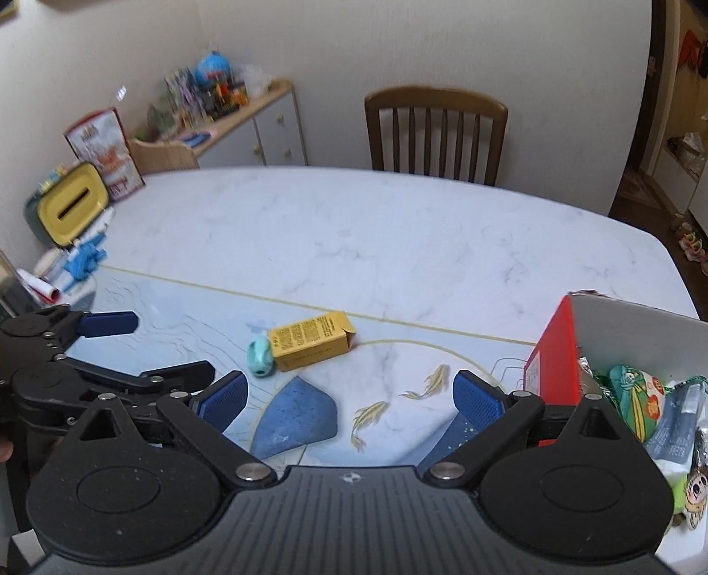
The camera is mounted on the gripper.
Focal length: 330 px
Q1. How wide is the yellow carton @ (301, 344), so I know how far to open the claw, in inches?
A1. roughly 1.6 inches

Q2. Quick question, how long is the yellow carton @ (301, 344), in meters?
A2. roughly 0.078 meters

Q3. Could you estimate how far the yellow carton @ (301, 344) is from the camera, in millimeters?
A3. roughly 299 millimeters

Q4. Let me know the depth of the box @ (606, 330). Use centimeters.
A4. roughly 21.8 centimeters

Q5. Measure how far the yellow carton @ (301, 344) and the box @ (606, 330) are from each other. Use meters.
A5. roughly 0.274 meters

